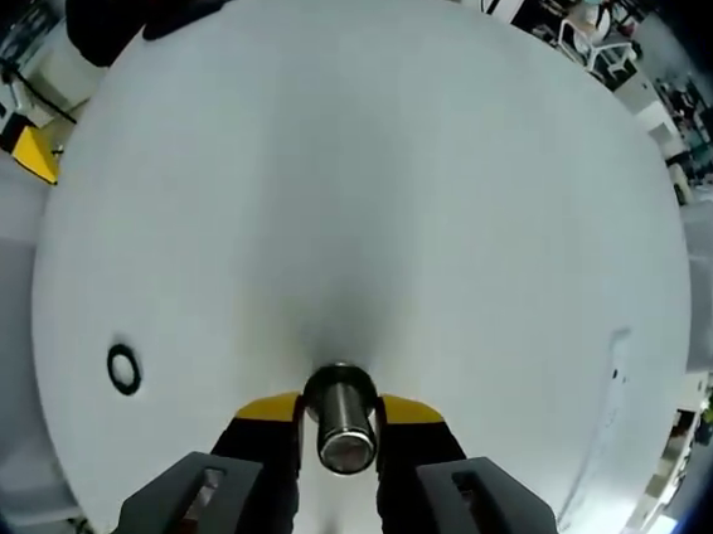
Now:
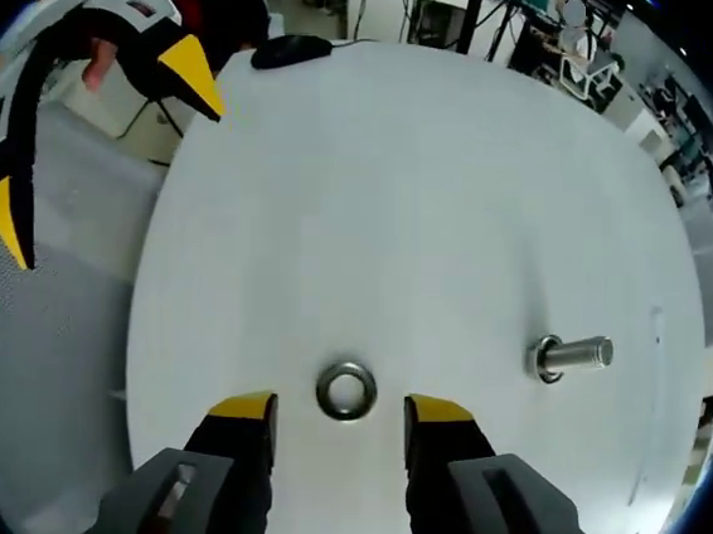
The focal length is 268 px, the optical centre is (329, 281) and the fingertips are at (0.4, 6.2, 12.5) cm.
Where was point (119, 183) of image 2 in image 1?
[19, 183]
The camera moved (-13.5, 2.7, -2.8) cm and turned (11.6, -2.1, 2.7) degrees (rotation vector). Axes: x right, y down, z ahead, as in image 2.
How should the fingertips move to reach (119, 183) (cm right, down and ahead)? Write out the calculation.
Same point in image 1: (19, 183)
Lens distortion: too large to triangulate
Depth by eye ≈ 17.3 cm
Right of the camera ≈ -19.0 cm
Down from the camera ≈ -8.8 cm
From the fingertips = (right, down, depth) - fingertips = (-19.0, -8.8, 17.3) - (0.4, 6.2, 12.5) = (-19.4, -15.0, 4.8) cm
Is that point where the fingertips would close? no
